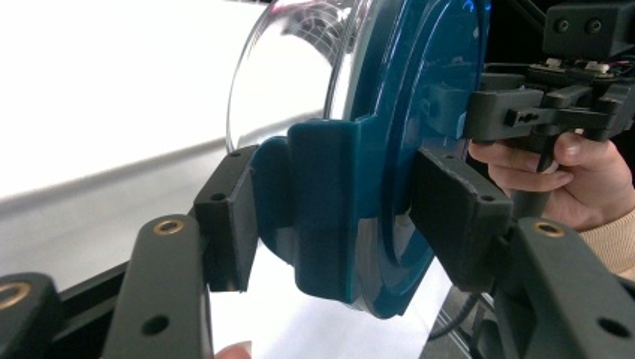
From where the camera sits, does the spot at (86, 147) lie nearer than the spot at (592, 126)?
no

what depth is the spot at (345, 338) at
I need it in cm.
about 40.9 centimetres

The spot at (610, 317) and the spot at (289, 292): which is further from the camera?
the spot at (289, 292)

